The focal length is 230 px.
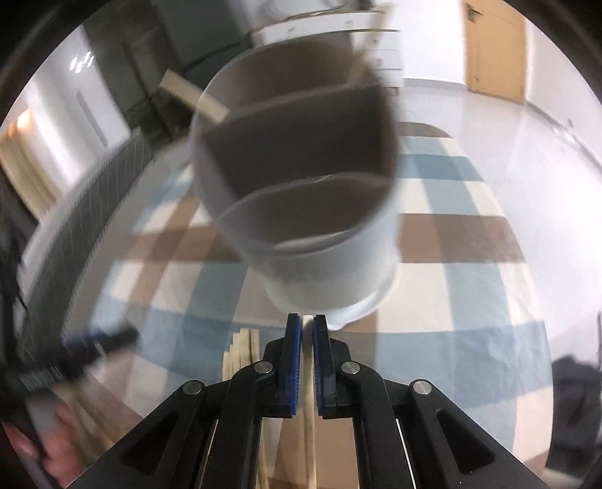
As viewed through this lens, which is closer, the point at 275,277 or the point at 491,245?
the point at 275,277

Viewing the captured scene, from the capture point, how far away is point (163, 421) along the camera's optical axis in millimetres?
46

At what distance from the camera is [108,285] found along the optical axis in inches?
10.92

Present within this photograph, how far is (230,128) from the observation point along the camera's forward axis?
0.11m

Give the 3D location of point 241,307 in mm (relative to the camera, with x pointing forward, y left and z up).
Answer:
(205, 61, -42)

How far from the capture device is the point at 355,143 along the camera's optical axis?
0.388 feet

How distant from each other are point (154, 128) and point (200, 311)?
2159mm

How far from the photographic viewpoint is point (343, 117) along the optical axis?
10.6 cm

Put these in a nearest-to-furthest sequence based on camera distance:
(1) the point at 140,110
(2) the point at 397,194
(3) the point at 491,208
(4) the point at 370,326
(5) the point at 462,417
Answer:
1. (5) the point at 462,417
2. (2) the point at 397,194
3. (4) the point at 370,326
4. (3) the point at 491,208
5. (1) the point at 140,110

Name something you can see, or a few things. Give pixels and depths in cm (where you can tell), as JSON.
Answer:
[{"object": "checked tablecloth", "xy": [470, 240], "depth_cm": 19.1}, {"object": "pale wooden chopstick", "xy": [309, 413]}]

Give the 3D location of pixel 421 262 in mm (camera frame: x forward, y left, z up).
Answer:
(191, -103, -1)

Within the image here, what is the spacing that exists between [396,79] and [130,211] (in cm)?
183.2

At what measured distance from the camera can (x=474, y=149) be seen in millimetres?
828

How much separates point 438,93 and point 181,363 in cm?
233.3

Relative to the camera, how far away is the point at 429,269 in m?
0.19

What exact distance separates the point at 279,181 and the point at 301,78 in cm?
7.2

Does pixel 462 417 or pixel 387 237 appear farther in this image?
pixel 387 237

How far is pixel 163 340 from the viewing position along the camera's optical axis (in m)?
0.20
